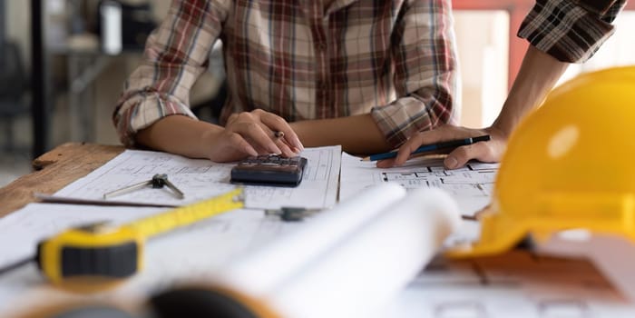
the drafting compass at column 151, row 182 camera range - 142.9 cm.
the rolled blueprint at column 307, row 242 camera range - 103.9 cm.
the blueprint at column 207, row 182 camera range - 147.6 cm.
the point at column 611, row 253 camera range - 108.6 cm.
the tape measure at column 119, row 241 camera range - 103.0 cm.
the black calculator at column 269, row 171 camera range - 145.0 cm.
